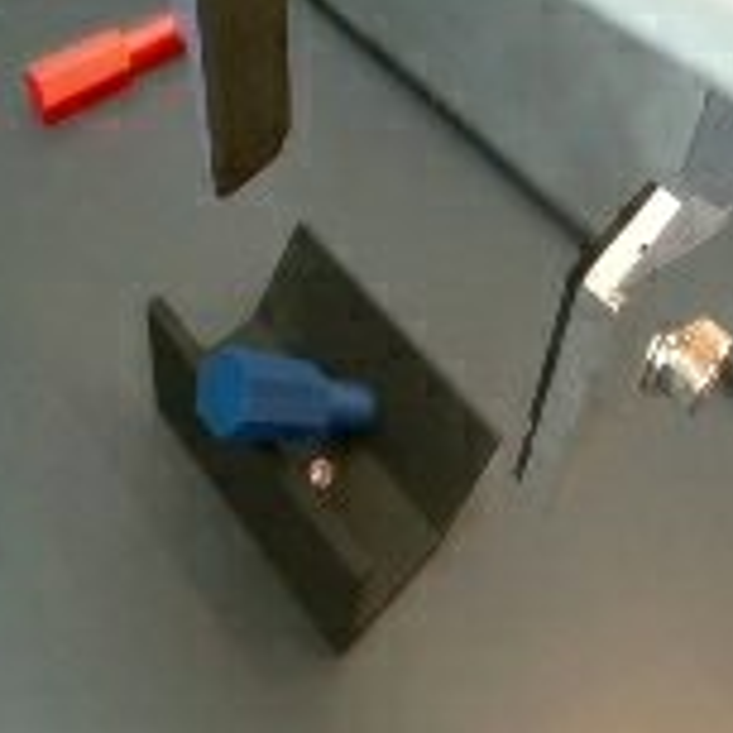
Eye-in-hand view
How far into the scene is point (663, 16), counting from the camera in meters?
0.073 m
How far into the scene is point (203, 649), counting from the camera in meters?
0.278 m
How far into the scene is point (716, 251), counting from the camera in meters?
0.096 m
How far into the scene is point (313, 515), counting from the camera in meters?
0.259 m
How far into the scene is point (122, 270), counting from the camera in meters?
0.368 m
